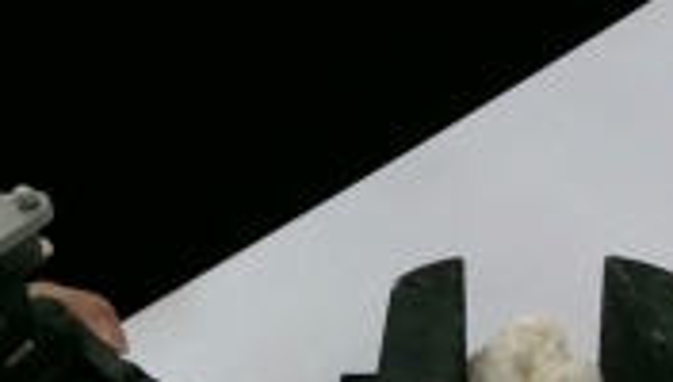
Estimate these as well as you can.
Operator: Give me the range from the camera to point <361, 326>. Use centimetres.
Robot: 39.9 centimetres
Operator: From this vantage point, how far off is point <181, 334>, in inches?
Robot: 19.0 inches
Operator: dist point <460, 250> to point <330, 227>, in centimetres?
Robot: 10.7 centimetres
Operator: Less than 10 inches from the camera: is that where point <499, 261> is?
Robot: no
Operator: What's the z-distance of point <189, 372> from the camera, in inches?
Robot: 17.4 inches
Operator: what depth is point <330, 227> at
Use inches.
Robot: 19.6 inches
